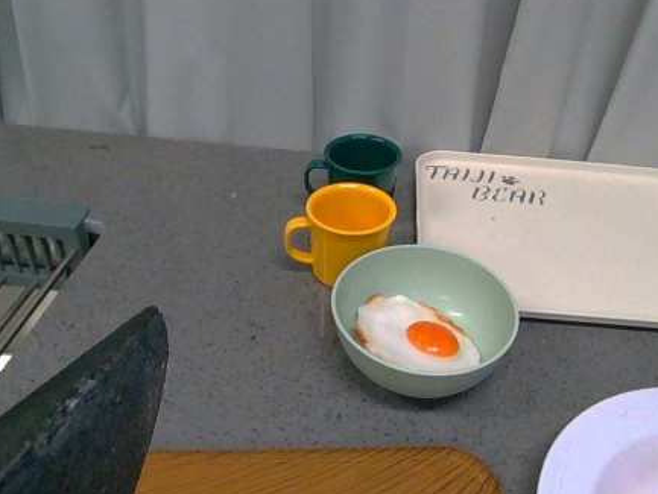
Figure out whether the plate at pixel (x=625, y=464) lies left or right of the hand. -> right
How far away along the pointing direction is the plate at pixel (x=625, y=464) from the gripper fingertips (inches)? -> 6.6 inches
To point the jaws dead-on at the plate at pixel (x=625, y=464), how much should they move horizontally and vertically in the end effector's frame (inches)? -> right by 6.1 inches and down by 9.9 inches
